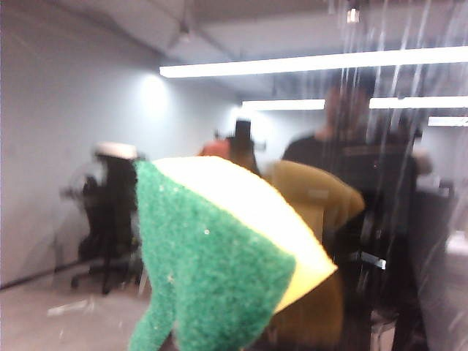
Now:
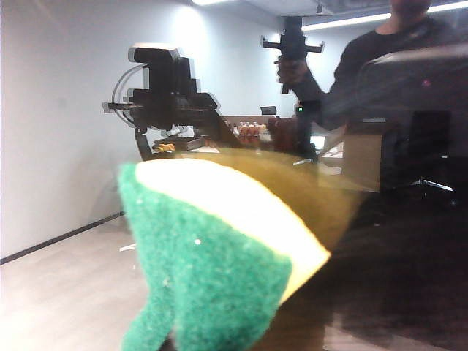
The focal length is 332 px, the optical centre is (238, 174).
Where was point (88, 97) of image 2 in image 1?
[41, 148]
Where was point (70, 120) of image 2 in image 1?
[17, 169]
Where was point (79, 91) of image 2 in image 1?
[32, 141]
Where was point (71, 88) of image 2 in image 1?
[24, 138]
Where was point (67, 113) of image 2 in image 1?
[15, 162]
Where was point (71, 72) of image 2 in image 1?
[27, 121]
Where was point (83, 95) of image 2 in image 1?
[36, 145]
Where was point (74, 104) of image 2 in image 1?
[24, 154]
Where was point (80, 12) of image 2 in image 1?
[47, 68]
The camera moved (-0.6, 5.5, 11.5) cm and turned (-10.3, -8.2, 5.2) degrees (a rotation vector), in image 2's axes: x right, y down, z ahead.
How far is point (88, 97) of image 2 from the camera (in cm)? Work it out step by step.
In image 1: (41, 148)
Lens distortion: small
Corrected for the turn = (41, 148) rotated by (10.3, 8.2, -5.2) degrees = (93, 106)
Disparity in y = 106 - 97 = 9 px, too small to triangulate
Depth: about 333.4 cm
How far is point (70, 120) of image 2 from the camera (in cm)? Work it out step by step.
In image 1: (17, 169)
Lens distortion: small
Corrected for the turn = (17, 169) rotated by (10.3, 8.2, -5.2) degrees = (75, 128)
Disparity in y = 128 - 120 = 8 px, too small to triangulate
Depth: about 324.5 cm
